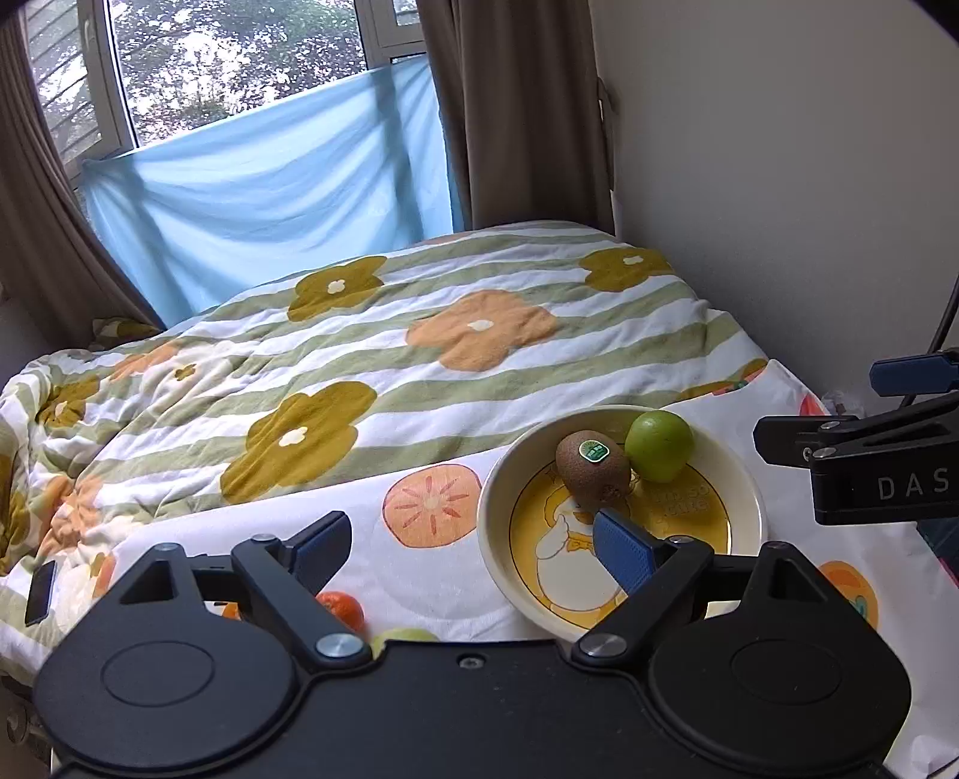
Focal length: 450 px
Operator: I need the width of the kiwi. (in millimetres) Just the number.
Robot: 48
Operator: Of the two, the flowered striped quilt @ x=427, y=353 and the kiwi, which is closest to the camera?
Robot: kiwi
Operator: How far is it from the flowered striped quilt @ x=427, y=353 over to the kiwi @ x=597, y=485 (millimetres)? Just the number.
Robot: 580
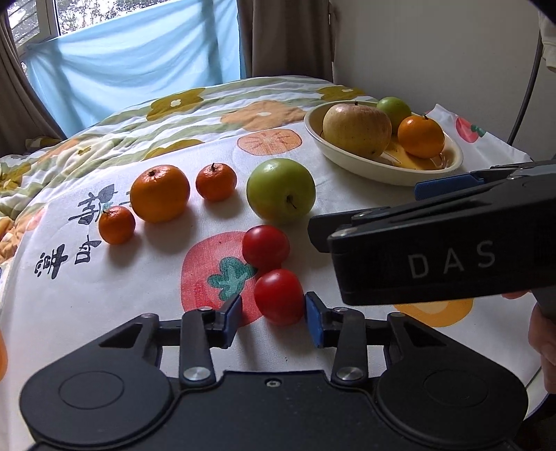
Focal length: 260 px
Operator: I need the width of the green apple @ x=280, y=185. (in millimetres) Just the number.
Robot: 54
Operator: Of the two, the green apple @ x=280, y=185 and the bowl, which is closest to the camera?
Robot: green apple
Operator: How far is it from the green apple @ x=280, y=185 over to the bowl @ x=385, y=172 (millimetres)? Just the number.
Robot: 105
